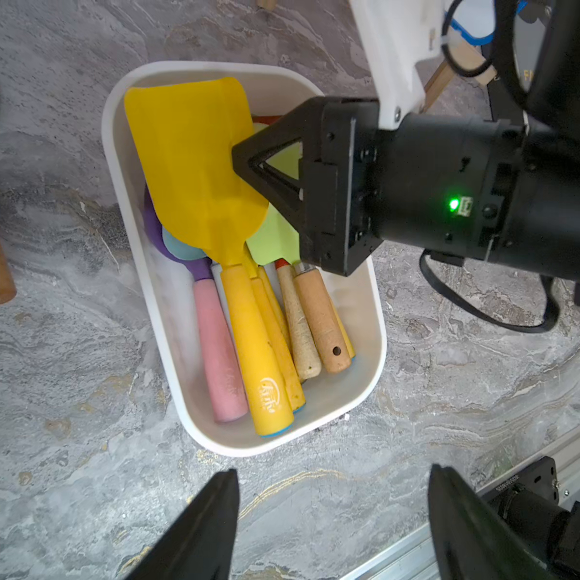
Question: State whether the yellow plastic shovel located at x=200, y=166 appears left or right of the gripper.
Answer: That's left.

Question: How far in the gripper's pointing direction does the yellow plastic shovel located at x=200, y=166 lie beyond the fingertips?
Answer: Around 13.2 centimetres to go.

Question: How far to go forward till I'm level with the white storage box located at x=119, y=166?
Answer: The white storage box located at x=119, y=166 is 13.7 centimetres ahead.

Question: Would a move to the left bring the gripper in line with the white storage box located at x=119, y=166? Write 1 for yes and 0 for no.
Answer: 1

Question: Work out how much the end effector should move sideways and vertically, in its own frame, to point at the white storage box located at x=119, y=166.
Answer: The alignment correction needed for the white storage box located at x=119, y=166 in the tool frame is 12.4 centimetres left and 6.6 centimetres up.

